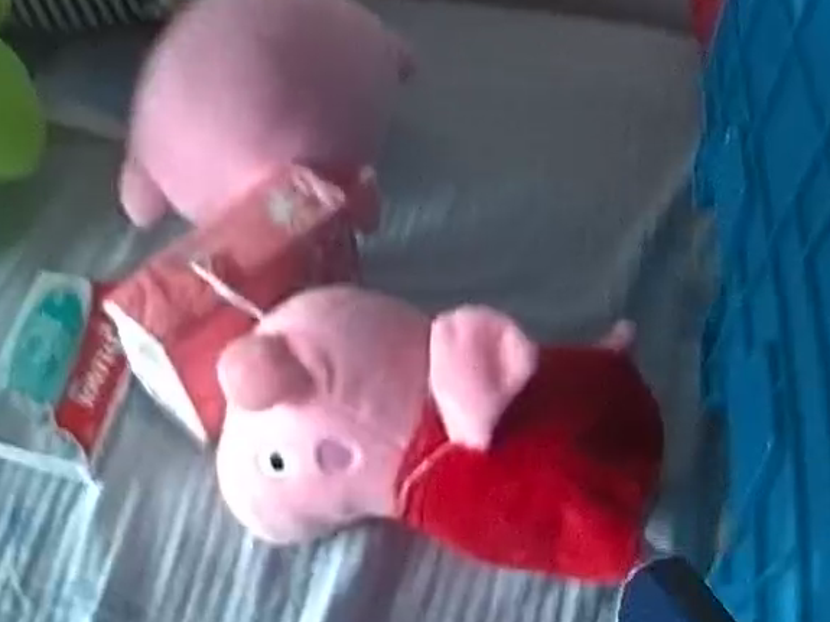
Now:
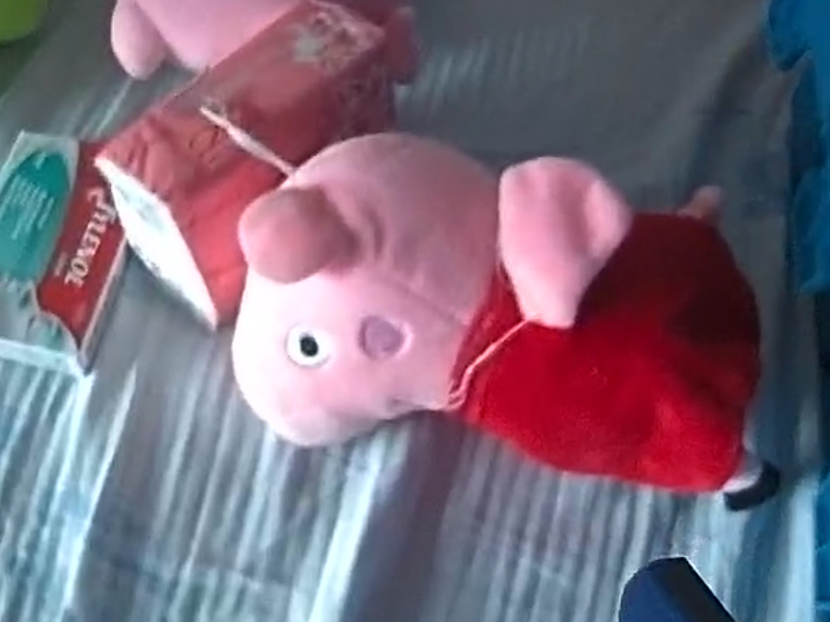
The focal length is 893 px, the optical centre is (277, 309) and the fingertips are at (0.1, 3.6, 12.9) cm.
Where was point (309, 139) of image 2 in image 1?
[279, 289]
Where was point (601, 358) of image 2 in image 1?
[514, 473]
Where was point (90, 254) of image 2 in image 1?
[99, 381]
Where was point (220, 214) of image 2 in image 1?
[205, 352]
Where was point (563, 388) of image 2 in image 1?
[484, 498]
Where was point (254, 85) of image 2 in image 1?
[234, 245]
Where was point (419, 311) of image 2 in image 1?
[365, 435]
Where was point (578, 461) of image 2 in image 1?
[504, 557]
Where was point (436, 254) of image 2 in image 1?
[378, 390]
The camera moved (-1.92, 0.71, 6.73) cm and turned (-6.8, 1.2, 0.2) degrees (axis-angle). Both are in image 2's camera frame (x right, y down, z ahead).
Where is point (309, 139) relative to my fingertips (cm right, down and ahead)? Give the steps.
Same point in image 1: (279, 289)
Lens distortion: small
Corrected for the turn = (279, 289) rotated by (6.8, -1.2, -0.2) degrees = (260, 182)
Parallax in x = 260 − 309 = -49 px
Pixels from centre = 260 − 277 = -17 px
Depth = (focal length × move right − pixels from centre × move ahead) / parallax = (893 × (-1.92) − (-17) × 6.73) / (-49) = (-1714.56 − (-114.41)) / (-49) = -1600.15 / (-49) = 32.7 cm
Right of the camera = (x − centre x) × depth / focal length = (309 − 277) × 32.7 / 893 = 1.2 cm
Down from the camera = (y − centre y) × depth / focal length = (139 − 309) × 32.7 / 893 = -6.2 cm
From the fingertips = (right, down, depth) − fingertips = (1.2, -6.2, 32.7) − (0.1, 3.6, 12.9) = (1.1, -9.8, 19.8) cm
Between the fingers? no
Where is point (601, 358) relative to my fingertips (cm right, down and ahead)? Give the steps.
Same point in image 1: (514, 473)
Lens distortion: small
Corrected for the turn = (514, 473) rotated by (6.8, -1.2, -0.2) degrees = (491, 364)
Parallax in x = 491 − 601 = -110 px
Pixels from centre = 491 − 277 = 214 px
Depth = (focal length × move right − pixels from centre × move ahead) / parallax = (893 × (-1.92) − 214 × 6.73) / (-110) = (-1714.56 − 1440.22) / (-110) = -3154.78 / (-110) = 28.7 cm
Right of the camera ≈ 10.9 cm
Down from the camera ≈ 1.7 cm
From the fingertips = (right, down, depth) − fingertips = (10.9, 1.7, 28.7) − (0.1, 3.6, 12.9) = (10.8, -1.9, 15.8) cm
Between the fingers? no
